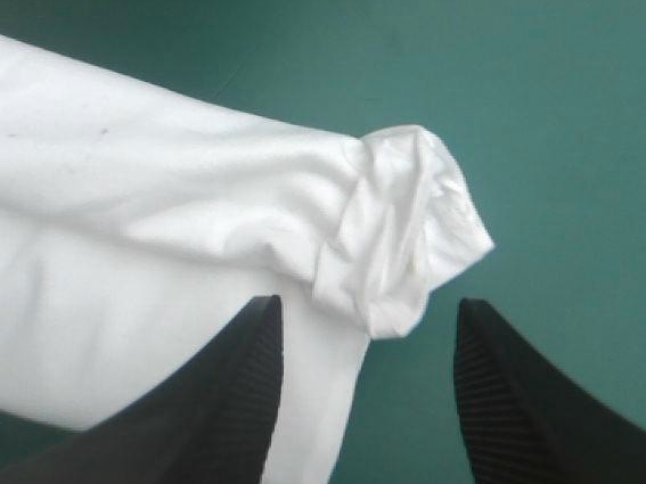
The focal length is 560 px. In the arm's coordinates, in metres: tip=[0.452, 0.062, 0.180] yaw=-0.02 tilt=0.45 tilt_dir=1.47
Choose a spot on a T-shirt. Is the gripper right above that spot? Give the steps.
T-shirt: at (400, 238)
Going straight down, the gripper lands at: (359, 305)
Error right in the picture ≈ 0.014 m
Error up in the picture ≈ 0.021 m
Picture right, in the arm's axes = (cos(yaw), sin(yaw)) = (cos(-0.02), sin(-0.02)) = (1.000, -0.020)
Picture up, in the arm's axes = (-sin(yaw), cos(yaw)) = (0.020, 1.000)
Move = error right × picture right + error up × picture up = 0.014 × (1.000, -0.020) + 0.021 × (0.020, 1.000) = (0.014, 0.021) m
New position = tip + move = (0.452, 0.062) + (0.014, 0.021) = (0.466, 0.083) m
Distance to move = √(0.014² + 0.021²) = 0.025 m
Lined up (within 0.02 m)? 0.025 ≥ 0.02, so no
